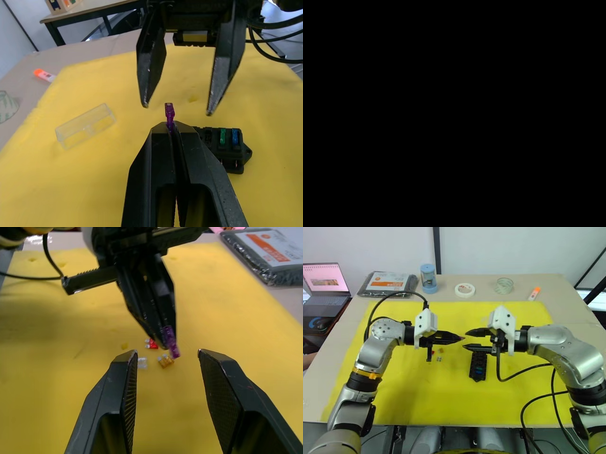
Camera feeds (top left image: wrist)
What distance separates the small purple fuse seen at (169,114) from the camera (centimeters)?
That's 10 cm.

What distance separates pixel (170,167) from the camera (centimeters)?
That's 6 cm.

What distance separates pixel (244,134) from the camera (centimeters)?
That's 23 cm.

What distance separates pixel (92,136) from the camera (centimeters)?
That's 28 cm.

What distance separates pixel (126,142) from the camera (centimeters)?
That's 26 cm.

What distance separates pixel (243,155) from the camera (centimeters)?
That's 19 cm.

